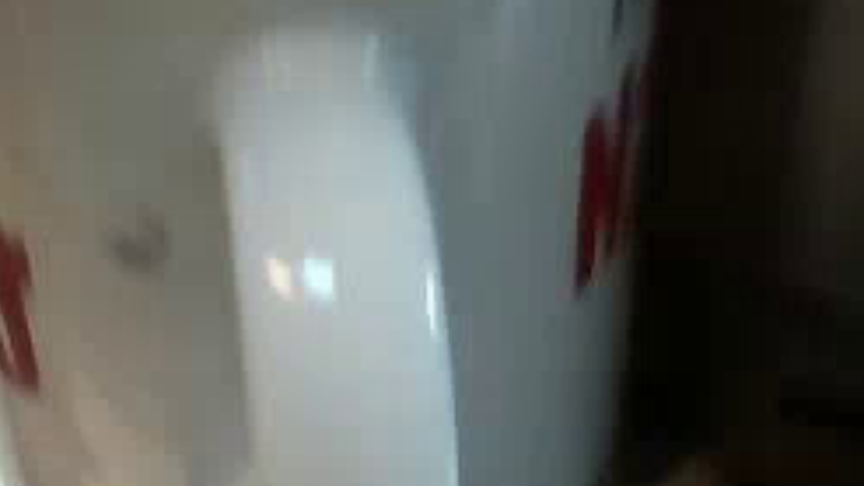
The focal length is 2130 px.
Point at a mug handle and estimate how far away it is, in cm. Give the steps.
Position in the image: (337, 260)
Edges: (253, 436), (452, 421)
Size in the image = sqrt((452 - 253)^2 + (436 - 421)^2) = 200 px
Physical size ≈ 1.5 cm
Depth = focal length * physical size / size in the image = 2130 * 1.5 / 200 = 16.0 cm
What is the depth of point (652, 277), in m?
0.274
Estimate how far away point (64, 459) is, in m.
0.233
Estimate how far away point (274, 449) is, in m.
0.161
